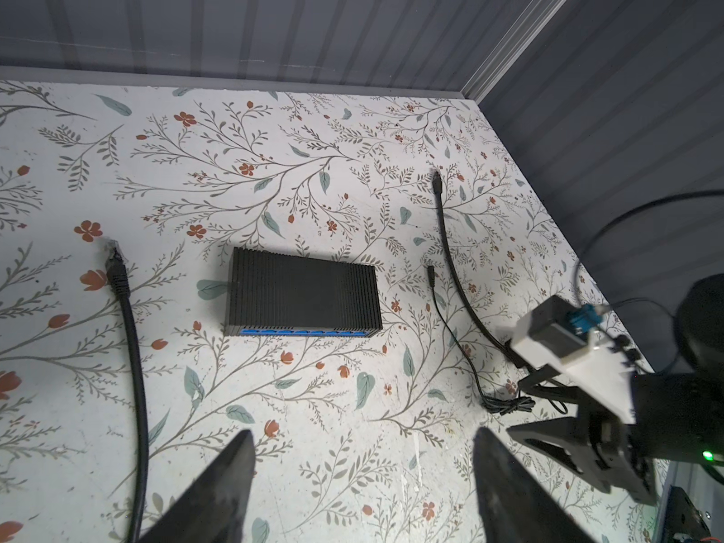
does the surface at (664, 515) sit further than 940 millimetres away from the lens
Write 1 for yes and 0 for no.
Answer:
0
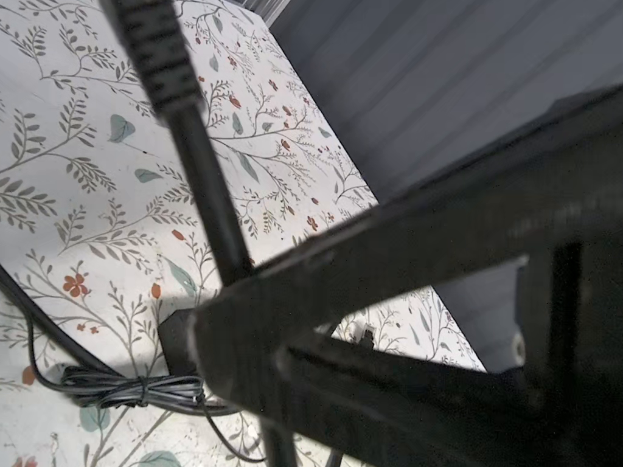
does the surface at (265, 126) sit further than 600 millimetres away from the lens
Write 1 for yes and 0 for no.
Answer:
0
